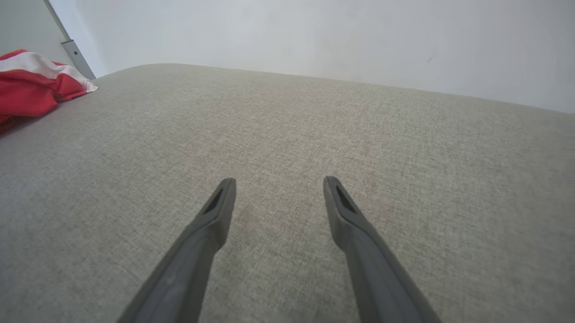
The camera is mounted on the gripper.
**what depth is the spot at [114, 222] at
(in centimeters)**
13.2 cm

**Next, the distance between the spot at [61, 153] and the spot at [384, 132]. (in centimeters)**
28.3 cm

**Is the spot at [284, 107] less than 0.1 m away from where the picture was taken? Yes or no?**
no

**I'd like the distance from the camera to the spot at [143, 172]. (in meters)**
0.160 m

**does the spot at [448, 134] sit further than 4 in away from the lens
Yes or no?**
yes

